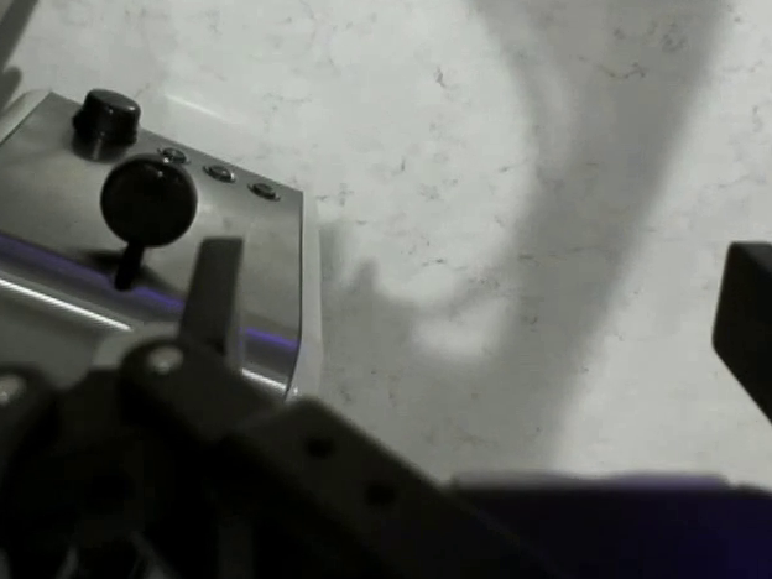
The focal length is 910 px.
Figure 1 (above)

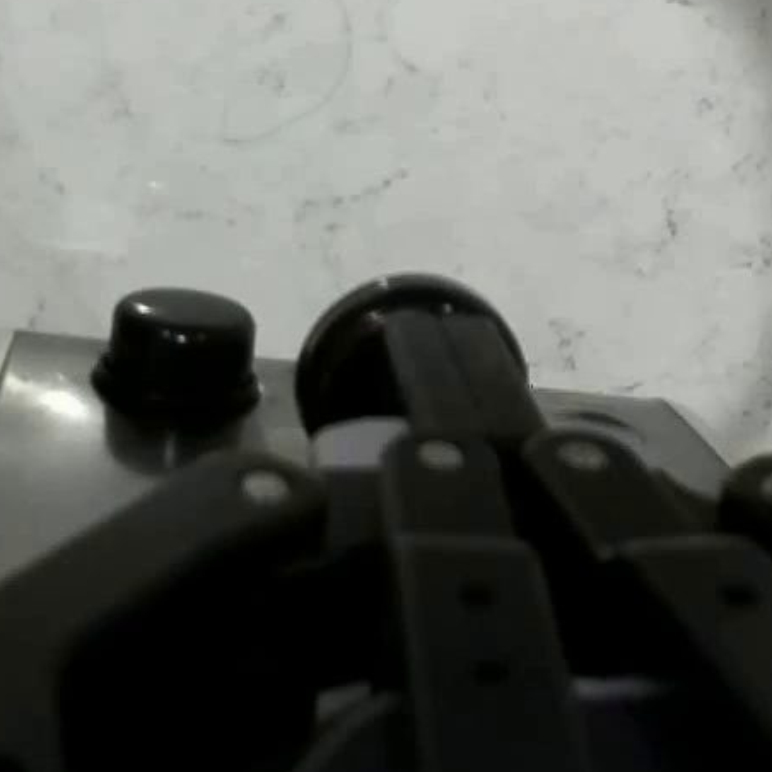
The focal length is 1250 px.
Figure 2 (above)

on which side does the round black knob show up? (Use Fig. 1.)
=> left
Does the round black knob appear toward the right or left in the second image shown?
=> left
